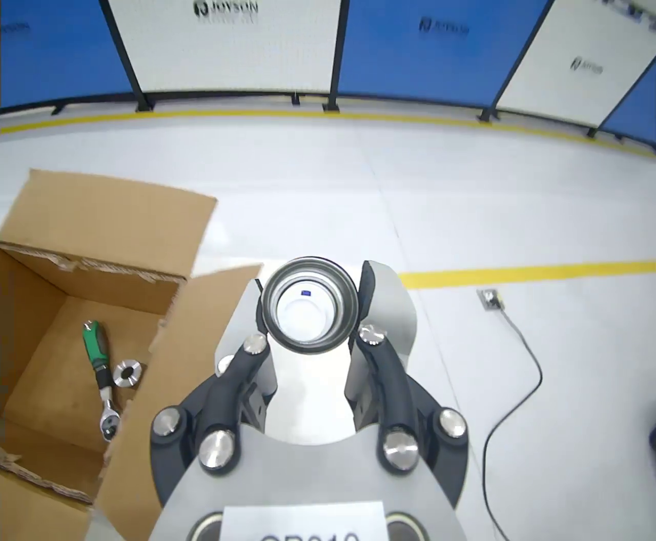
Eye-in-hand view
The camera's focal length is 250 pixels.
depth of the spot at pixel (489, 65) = 71.2 in
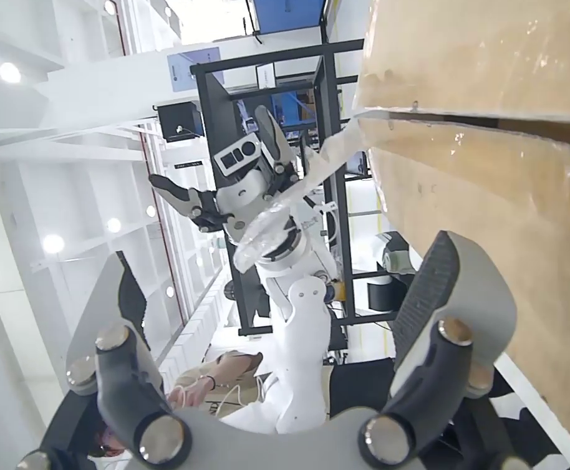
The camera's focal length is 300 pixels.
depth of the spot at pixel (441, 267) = 3.4 in
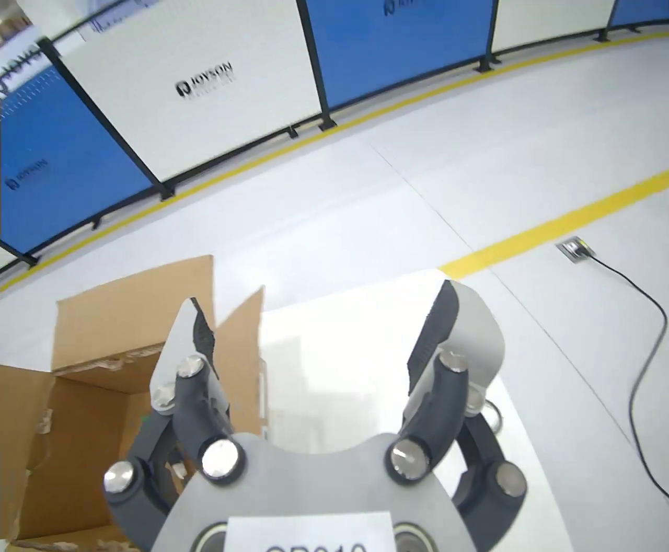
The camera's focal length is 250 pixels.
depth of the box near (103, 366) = 14.4 in
